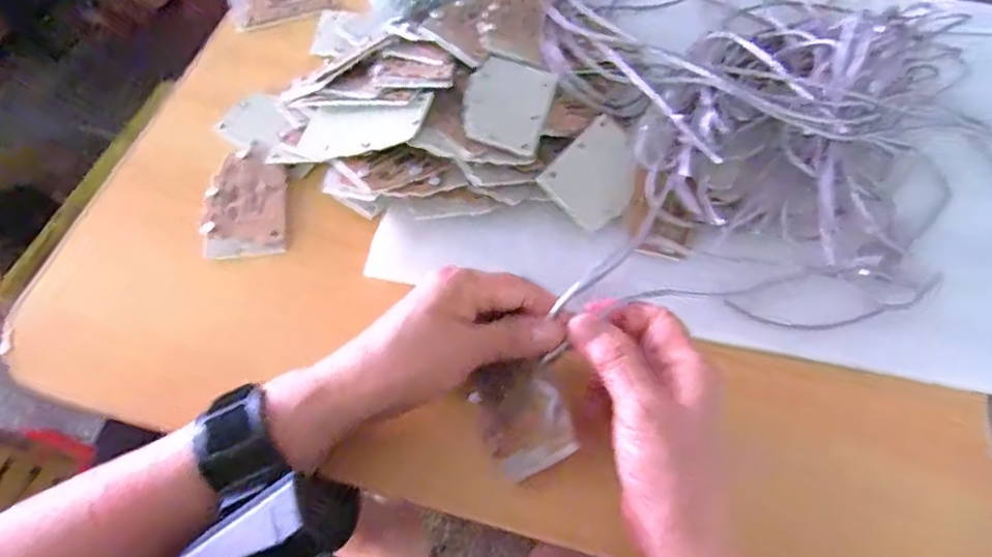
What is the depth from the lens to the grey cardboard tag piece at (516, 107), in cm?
39.2
